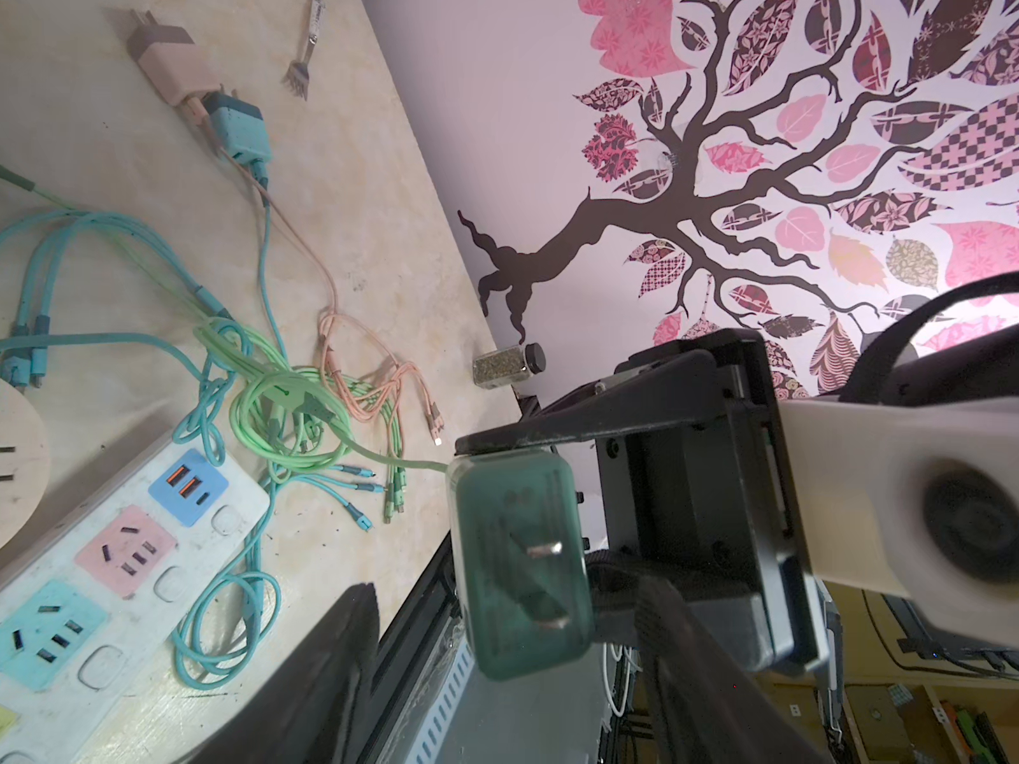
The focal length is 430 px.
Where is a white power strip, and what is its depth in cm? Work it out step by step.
Position in the image: (53, 596)
Edge pixels: (19, 560), (127, 686)
Apparent span = √((127 − 19)² + (686 − 560)²) = 166 px
Actual span ≈ 8.0 cm
Distance from the camera = focal length × actual span / apparent span = 430 × 8.0 / 166 = 20.7 cm
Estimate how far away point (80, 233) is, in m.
0.28
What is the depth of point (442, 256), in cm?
66.3
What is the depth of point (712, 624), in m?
0.12
